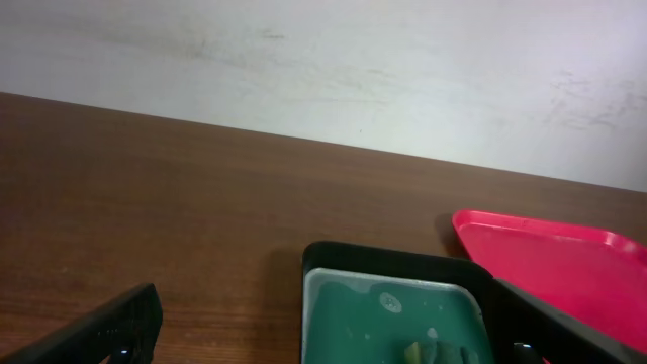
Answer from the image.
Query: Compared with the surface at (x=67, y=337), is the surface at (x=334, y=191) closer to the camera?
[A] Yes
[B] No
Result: B
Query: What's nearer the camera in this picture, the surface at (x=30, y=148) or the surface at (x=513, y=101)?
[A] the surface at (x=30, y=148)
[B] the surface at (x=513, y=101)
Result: A
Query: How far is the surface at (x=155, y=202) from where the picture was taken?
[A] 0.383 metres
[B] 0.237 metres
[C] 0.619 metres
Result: A
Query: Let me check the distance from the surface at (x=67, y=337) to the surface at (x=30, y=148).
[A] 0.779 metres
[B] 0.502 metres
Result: B
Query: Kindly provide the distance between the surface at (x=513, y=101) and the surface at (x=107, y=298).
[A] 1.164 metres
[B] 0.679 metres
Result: B
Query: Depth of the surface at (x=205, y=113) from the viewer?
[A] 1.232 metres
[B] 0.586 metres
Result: B
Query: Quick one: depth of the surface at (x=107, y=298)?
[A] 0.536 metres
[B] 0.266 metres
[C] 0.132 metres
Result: B
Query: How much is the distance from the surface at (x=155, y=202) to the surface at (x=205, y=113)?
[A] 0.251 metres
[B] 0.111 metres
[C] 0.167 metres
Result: A
